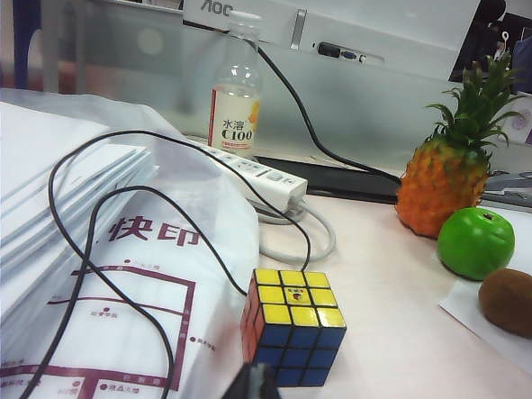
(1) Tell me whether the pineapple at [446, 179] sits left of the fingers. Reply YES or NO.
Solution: NO
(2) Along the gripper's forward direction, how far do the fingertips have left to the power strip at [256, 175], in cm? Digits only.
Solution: 37.1
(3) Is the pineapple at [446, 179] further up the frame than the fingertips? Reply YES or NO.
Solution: YES
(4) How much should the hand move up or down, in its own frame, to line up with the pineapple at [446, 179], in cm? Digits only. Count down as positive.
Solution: 12.6
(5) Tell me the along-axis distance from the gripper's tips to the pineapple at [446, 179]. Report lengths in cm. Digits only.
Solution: 37.5
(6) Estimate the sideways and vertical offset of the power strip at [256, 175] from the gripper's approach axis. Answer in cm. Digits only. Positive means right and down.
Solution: -4.0, 11.9
